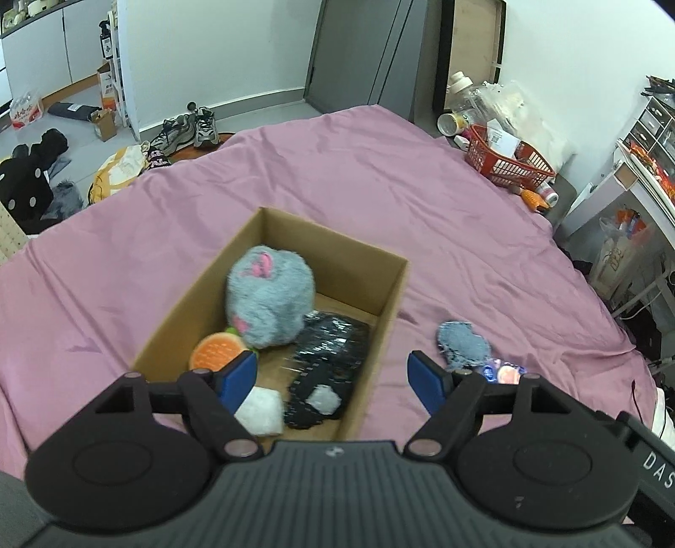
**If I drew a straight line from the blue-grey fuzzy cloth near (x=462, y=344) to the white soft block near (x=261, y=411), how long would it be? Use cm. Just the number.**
20.8

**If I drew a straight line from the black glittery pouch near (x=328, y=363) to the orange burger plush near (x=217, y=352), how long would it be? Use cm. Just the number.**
9.4

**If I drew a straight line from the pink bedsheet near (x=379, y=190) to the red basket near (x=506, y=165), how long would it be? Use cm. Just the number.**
30.5

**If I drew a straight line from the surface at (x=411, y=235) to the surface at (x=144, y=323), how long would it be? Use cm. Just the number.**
35.1

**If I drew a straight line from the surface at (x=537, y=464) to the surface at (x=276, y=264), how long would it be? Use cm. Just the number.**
26.1

